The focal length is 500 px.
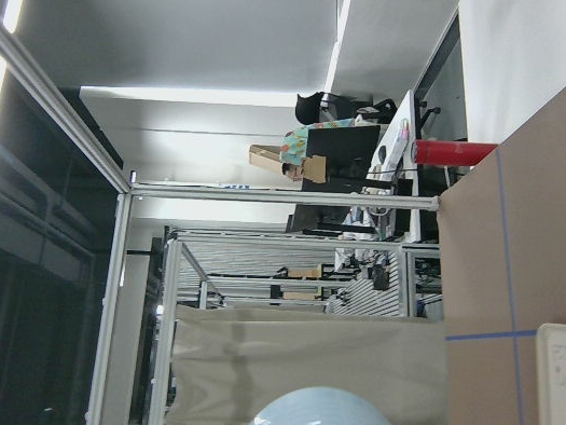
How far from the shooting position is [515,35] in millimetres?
1239

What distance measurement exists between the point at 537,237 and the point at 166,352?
1.418m

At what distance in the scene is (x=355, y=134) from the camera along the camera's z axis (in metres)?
2.203

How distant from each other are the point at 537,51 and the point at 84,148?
3.438 feet

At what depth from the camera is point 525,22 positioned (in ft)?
3.909

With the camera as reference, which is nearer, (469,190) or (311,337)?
(469,190)

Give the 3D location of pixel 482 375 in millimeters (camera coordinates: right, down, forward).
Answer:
(452, 370, 1133)

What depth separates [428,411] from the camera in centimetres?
186.2

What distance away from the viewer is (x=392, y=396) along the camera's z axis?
1.867 m

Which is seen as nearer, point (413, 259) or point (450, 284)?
point (450, 284)

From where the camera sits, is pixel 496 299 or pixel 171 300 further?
pixel 171 300

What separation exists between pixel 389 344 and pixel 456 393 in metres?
0.620

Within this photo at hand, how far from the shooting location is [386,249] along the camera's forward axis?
2.098m

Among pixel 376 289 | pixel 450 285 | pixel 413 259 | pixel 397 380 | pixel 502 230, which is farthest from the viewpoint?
pixel 376 289

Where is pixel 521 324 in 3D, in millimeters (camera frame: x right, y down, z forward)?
(464, 217, 970)

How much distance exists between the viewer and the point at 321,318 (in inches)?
75.98

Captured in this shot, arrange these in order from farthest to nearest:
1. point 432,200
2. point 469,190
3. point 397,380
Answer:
point 397,380
point 432,200
point 469,190

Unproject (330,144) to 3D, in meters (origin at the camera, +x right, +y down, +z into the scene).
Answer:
(0.214, -0.310, 2.240)

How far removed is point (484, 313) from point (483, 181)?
0.999 feet

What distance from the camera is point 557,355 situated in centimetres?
84.0

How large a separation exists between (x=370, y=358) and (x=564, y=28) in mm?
1300

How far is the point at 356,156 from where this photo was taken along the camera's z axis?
7.538 feet

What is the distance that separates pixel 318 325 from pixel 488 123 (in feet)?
3.183
